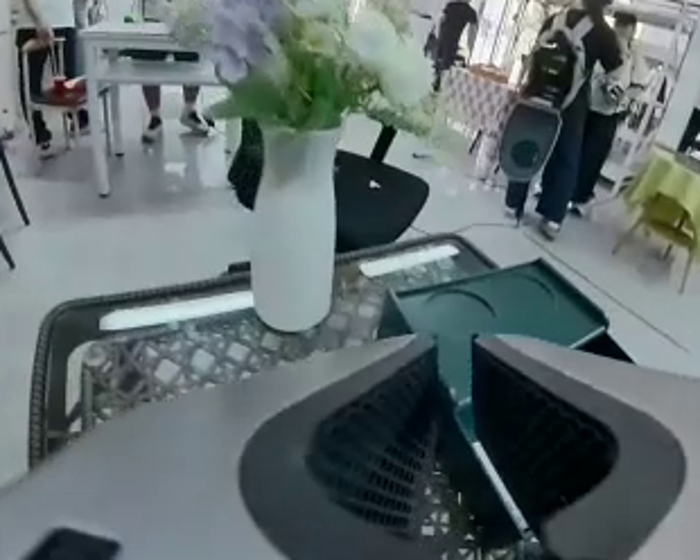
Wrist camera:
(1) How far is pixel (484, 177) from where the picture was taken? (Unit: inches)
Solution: About 98 inches
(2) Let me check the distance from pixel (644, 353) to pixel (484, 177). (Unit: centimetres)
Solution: About 177 centimetres
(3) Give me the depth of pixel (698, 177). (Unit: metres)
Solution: About 1.07 metres
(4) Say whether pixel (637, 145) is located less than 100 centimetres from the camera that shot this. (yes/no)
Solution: No
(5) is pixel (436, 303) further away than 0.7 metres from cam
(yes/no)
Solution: No
